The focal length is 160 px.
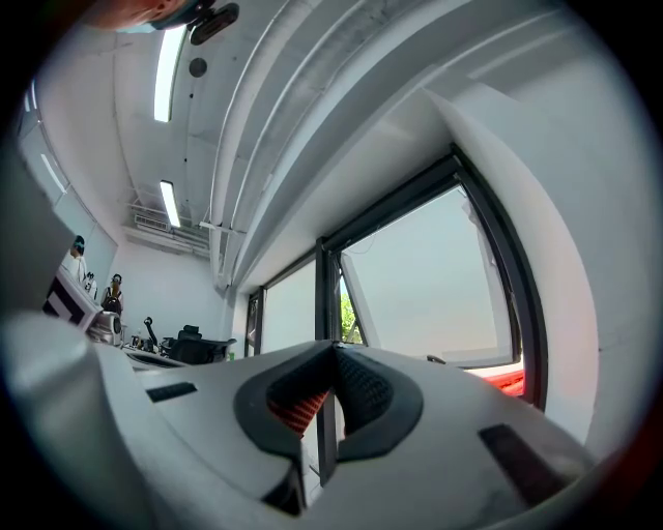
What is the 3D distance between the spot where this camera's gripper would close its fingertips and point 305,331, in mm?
1308

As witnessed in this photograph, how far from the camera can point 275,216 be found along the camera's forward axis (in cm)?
113.2

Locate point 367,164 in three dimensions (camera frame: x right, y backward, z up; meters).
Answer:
(0.142, -0.572, 0.398)

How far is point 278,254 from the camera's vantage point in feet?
4.275

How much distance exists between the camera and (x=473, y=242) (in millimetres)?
504

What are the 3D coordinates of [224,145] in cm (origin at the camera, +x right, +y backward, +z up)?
(-57.9, -62.0, 62.0)

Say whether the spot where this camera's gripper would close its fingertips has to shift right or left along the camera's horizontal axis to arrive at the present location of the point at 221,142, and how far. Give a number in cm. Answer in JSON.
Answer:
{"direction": "left", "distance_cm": 57.5}

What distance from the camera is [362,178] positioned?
0.641 metres

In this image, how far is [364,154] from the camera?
0.533 metres

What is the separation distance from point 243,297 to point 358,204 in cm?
302.5

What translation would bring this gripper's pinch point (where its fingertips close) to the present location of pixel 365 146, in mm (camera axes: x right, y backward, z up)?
(128, -393, 481)

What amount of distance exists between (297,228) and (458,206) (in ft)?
2.871

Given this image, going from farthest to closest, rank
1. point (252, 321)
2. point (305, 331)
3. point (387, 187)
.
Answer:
1. point (252, 321)
2. point (305, 331)
3. point (387, 187)

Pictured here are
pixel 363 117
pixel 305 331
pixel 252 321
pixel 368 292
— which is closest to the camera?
pixel 363 117

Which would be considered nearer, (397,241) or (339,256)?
(397,241)

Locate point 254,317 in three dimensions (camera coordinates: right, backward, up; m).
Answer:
(-1.350, -2.447, -0.970)

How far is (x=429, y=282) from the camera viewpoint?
659 millimetres

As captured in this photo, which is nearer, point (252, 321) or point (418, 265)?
point (418, 265)

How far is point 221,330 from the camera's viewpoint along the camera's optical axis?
3.018 meters

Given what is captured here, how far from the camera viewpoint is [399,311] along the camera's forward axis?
2.549ft

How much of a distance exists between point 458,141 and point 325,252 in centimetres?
88.7

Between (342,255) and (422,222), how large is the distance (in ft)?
1.753

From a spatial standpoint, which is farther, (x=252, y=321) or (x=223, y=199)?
(x=252, y=321)

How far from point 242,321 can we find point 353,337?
2.696m

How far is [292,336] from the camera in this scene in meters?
1.409

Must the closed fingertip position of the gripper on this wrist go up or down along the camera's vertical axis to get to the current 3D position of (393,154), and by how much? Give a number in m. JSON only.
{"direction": "up", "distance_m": 0.475}

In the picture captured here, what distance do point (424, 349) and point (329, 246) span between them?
0.784 meters
